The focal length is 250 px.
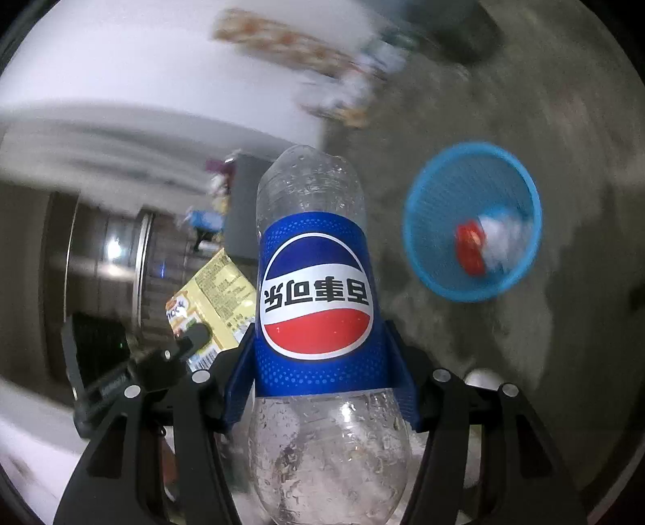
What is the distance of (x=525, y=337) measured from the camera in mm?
354

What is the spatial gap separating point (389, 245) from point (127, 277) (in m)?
2.568

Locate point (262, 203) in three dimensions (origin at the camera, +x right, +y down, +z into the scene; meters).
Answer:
(-0.036, -0.035, 0.142)

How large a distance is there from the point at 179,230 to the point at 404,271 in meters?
2.288

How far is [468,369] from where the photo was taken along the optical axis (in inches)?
17.84

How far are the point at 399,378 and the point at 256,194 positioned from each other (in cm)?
124.6

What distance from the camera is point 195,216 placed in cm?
106.0

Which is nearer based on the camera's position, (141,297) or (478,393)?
(478,393)

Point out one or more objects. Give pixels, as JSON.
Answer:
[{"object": "clear plastic bottle", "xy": [314, 282]}, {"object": "yellow snack wrapper", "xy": [213, 299]}]

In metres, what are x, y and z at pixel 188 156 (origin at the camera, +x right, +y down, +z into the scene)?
(-0.825, -0.659, 1.286)

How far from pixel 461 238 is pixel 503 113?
1.199ft

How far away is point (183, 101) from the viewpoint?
914 millimetres

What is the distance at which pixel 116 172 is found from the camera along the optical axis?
1031mm

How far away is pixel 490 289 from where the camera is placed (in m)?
0.275

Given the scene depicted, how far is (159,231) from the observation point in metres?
2.098

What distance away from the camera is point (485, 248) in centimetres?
43.4

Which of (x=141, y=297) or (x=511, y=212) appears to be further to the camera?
(x=141, y=297)

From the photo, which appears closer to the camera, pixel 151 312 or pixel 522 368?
pixel 522 368
